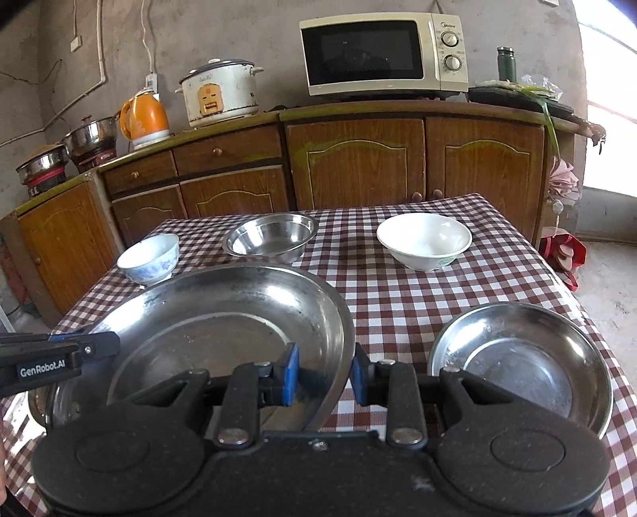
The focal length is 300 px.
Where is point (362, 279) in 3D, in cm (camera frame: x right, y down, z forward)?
(6.3, 0.2, 43.8)

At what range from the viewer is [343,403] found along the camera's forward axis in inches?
10.36

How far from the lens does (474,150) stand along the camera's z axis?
66.0 cm

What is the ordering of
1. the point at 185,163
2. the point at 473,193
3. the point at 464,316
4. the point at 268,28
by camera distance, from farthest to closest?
the point at 268,28, the point at 185,163, the point at 473,193, the point at 464,316

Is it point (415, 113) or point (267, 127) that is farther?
point (267, 127)

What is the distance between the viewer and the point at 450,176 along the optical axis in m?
0.715

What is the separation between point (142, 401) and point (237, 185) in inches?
34.21

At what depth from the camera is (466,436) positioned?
5.1 centimetres

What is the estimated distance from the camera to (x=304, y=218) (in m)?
0.528

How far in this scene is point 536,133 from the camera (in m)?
0.583

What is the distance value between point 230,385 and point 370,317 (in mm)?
301

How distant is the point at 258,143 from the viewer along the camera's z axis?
0.770 metres

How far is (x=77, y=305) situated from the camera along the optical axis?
44.9 centimetres

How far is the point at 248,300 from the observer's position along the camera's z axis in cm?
19.9

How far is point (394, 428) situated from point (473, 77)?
135.2cm

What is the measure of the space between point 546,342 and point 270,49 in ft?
4.440

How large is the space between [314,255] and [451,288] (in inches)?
9.21

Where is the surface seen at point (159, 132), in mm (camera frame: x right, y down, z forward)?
(-618, -563, 919)

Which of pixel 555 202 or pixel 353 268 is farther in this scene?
pixel 555 202

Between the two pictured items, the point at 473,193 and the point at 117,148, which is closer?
the point at 473,193

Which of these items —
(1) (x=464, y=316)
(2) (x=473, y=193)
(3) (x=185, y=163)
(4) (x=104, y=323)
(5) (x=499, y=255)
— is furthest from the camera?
(3) (x=185, y=163)

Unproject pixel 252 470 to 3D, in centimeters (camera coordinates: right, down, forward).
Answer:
(-1.3, 3.5, 4.5)

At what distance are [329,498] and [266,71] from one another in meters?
1.374
